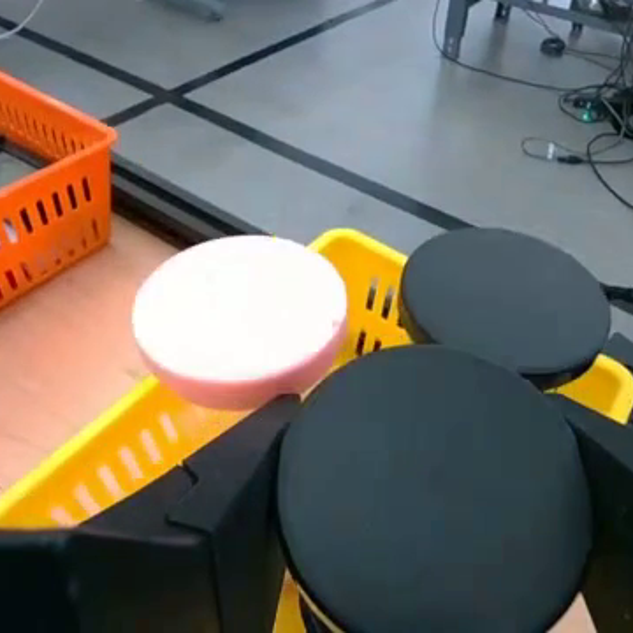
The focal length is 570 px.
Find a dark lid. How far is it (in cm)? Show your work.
Position in the image: (436, 503)
Endpoints: (278, 489), (586, 489)
Apparent span = 586 - 278 = 308 px
Physical span: about 4.3 cm
Distance = focal length * physical span / apparent span = 570 * 4.3 / 308 = 8.0 cm
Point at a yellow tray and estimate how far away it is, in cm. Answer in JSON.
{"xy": [152, 429], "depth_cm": 16.1}
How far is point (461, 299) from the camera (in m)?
0.127
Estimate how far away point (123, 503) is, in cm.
6.5
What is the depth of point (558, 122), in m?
2.147
